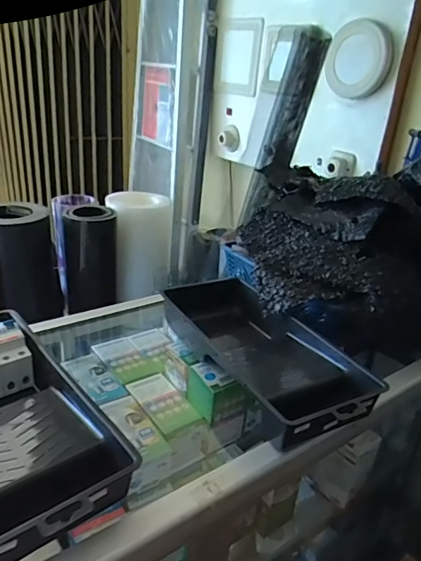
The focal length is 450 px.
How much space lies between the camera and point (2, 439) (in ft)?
1.40

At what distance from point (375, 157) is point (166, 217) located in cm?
77.3

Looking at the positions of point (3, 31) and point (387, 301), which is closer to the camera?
point (387, 301)

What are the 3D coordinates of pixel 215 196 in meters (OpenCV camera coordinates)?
(0.025, -0.394, 2.096)

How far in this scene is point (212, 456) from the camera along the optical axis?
0.63 meters

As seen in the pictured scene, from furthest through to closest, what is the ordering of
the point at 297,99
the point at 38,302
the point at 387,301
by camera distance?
the point at 38,302 > the point at 297,99 > the point at 387,301

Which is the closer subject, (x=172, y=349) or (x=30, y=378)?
(x=30, y=378)

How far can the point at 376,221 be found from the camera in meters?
0.68

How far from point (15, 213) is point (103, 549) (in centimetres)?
127.8

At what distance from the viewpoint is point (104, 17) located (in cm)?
249.2

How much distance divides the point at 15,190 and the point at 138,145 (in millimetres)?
733

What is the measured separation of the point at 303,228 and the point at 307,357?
25.7cm

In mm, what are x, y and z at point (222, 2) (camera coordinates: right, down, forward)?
(47, -1129, 1813)

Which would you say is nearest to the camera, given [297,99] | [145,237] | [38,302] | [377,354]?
[377,354]

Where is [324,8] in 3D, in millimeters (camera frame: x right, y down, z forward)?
(385, -920, 1512)

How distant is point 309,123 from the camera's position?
1.52 m

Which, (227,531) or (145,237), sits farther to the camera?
(145,237)

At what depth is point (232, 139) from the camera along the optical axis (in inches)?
75.39

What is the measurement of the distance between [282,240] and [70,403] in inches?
18.14

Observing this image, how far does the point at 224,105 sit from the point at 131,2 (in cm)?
110.0

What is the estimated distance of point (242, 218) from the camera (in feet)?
3.62

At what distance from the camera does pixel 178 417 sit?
2.023ft

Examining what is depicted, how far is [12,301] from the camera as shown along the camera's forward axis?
142.3 cm
